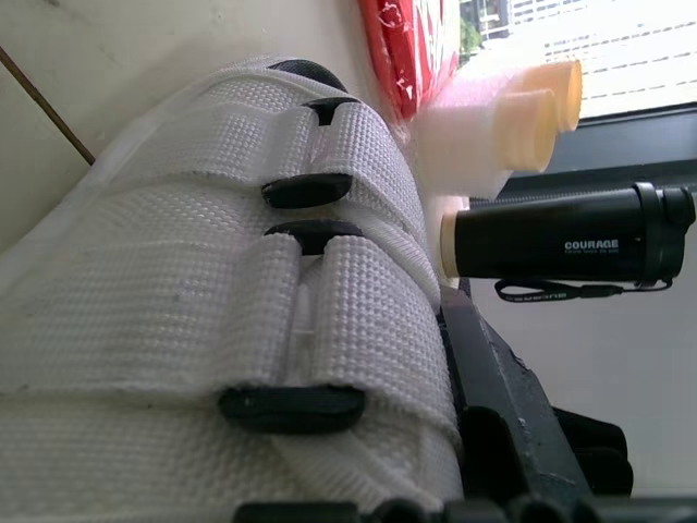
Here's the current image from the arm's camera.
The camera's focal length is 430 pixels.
**Question:** which one closer to camera, the spot at pixel (x=318, y=422) or the spot at pixel (x=36, y=186)?
**Answer:** The spot at pixel (x=318, y=422) is closer to the camera.

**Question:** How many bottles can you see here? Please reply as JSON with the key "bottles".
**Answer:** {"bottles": 1}

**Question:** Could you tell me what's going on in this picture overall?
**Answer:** A bulky bundle of white woven webbing with black bar-like pieces fills much of the view, close to the camera. Beyond it are a bottle, some pale rolls that look like tape and a shiny red package. A bright window shows at the top right, and the whole scene appears turned on its side.

**Question:** Along the viewing direction, how far away is the point at (x=218, y=274)?
**Answer:** Somewhere near 6.4 cm.

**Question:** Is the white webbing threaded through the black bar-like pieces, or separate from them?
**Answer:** Threaded through them

**Question:** Check whether the distance from the camera to the spot at pixel (x=86, y=497) is below 10 cm. Answer yes or no.
**Answer:** yes

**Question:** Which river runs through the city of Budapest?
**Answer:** The Danube

**Question:** From the camera, how far is the spot at pixel (x=207, y=222)?
**Answer:** Looks like 6.9 cm.

